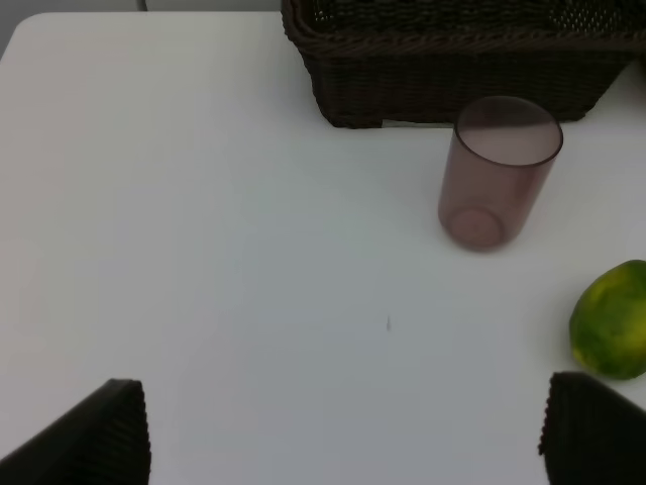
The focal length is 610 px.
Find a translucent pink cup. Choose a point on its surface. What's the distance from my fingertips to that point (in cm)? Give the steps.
Where the fingertips would meet: pixel (345, 395), depth ≈ 12.4 cm
Translucent pink cup: pixel (497, 172), depth ≈ 37.2 cm
Forward = object depth − fingertip depth = 37.2 − 12.4 = 24.8 cm
Right of the fingertips ≈ 9.9 cm
Down from the fingertips ≈ -7.5 cm
Straight-line distance = √(forward² + right² + down²) = √(24.8² + 9.9² + (-7.5)²) = 27.7 cm
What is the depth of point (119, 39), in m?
0.599
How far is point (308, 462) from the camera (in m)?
0.345
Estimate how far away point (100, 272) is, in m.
0.424
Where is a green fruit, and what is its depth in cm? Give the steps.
Pixel: (611, 321)
Edge pixels: (607, 272), (607, 377)
Apparent size = 377 − 272 = 105 px
Physical size ≈ 6.1 cm
Depth = focal length × physical size / apparent size = 610 × 6.1 / 105 = 35.4 cm
